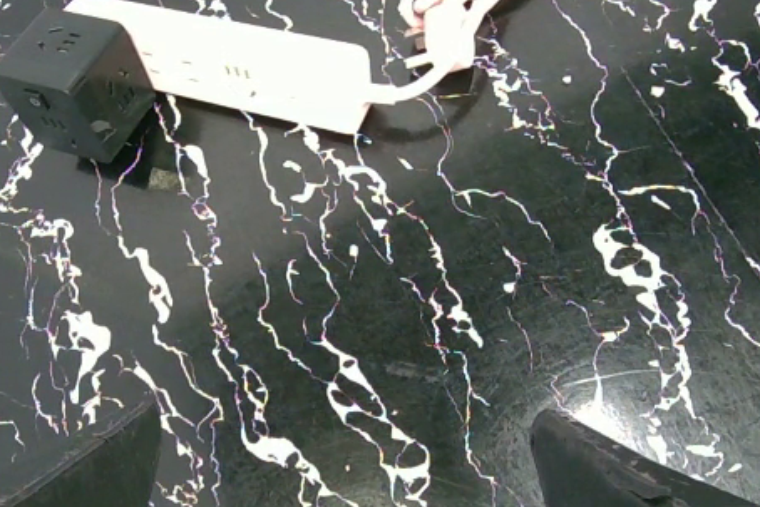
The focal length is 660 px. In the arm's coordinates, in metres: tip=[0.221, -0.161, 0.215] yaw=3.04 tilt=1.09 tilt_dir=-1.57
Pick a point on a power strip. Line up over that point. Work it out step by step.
Power strip: at (298, 77)
Going straight down, the gripper lands at: (428, 459)
Error right in the image ≈ -0.067 m
Error up in the image ≈ 0.209 m
Image right, in the arm's axes = (cos(yaw), sin(yaw)) = (cos(3.04), sin(3.04)) = (-0.995, 0.101)
Image up, in the arm's axes = (-sin(yaw), cos(yaw)) = (-0.101, -0.995)
Move = error right · image right + error up · image up = -0.067 · (-0.995, 0.101) + 0.209 · (-0.101, -0.995) = (0.046, -0.215) m
New position = tip + move = (0.221, -0.161) + (0.046, -0.215) = (0.267, -0.376) m
Length of the move = √(0.046² + (-0.215)²) = 0.220 m
Lined up before moving (within 0.02 m)? 0.220 ≥ 0.02, so no
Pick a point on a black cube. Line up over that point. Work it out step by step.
Black cube: at (72, 77)
Going straight down, the gripper lands at: (428, 459)
Error right in the image ≈ -0.187 m
Error up in the image ≈ 0.204 m
Image right, in the arm's axes = (cos(yaw), sin(yaw)) = (cos(3.04), sin(3.04)) = (-0.995, 0.101)
Image up, in the arm's axes = (-sin(yaw), cos(yaw)) = (-0.101, -0.995)
Move = error right · image right + error up · image up = -0.187 · (-0.995, 0.101) + 0.204 · (-0.101, -0.995) = (0.165, -0.222) m
New position = tip + move = (0.221, -0.161) + (0.165, -0.222) = (0.386, -0.383) m
Length of the move = √(0.165² + (-0.222)²) = 0.277 m
Lined up before moving (within 0.02 m)? 0.277 ≥ 0.02, so no
